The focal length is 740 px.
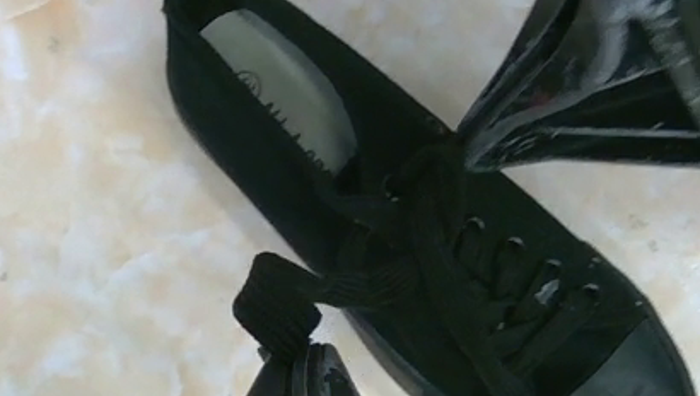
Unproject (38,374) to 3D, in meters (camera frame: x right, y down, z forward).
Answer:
(-0.134, 0.076, 0.303)

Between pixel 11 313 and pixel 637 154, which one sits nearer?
pixel 637 154

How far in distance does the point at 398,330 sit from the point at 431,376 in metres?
0.02

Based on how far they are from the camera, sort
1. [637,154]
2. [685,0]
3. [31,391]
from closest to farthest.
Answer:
[685,0]
[637,154]
[31,391]

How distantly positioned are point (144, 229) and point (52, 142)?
0.179 feet

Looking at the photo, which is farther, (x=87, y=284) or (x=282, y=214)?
(x=87, y=284)

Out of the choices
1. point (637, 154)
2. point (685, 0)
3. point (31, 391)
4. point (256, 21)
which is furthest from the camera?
point (31, 391)

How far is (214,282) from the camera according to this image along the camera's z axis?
0.31 m

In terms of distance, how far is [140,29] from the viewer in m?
0.32

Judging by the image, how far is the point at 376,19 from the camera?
31.9 centimetres

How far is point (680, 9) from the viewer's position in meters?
0.15

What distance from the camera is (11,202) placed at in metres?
0.31

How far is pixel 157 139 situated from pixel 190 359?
3.72 inches

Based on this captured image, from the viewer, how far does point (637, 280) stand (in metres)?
0.32

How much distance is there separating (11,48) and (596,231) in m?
0.26

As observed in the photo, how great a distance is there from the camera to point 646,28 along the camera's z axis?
15.1 centimetres

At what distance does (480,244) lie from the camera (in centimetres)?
26.4

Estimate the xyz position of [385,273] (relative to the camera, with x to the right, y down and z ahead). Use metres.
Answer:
(0.012, 0.027, 0.257)

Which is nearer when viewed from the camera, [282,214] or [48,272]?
[282,214]

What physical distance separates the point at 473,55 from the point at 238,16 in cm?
10.9

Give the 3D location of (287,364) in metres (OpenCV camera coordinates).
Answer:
(-0.012, 0.031, 0.135)

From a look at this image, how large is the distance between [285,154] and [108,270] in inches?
3.97

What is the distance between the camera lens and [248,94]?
262 millimetres
